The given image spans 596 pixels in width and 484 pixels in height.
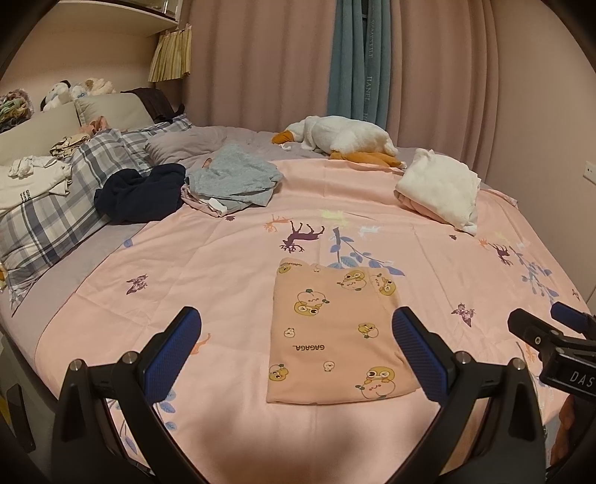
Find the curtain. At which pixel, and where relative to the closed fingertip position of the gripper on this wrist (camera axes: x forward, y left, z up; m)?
(260, 63), offset (0.993, 0.245, 1.190)

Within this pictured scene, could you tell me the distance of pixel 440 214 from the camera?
58.5 cm

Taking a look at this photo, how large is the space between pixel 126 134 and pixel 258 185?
0.72m

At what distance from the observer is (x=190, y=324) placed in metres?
0.09

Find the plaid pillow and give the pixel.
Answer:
[52, 223]

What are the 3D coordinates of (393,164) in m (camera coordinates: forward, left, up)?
(0.780, -0.357, 0.301)

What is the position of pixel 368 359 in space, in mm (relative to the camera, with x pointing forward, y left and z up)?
(240, -83, -138)

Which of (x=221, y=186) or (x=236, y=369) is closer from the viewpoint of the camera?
(x=236, y=369)

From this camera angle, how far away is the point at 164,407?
178mm

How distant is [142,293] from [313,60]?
149.3 cm

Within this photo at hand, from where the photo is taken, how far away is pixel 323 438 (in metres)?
0.17

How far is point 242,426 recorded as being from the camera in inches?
7.04

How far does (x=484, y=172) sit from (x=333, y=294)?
1.76 m

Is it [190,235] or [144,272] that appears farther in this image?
[190,235]

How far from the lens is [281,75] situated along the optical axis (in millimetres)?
1168

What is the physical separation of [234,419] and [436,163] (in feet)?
2.66

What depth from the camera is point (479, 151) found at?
1204mm

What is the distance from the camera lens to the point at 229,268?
40.2 cm

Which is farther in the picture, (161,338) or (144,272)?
(144,272)
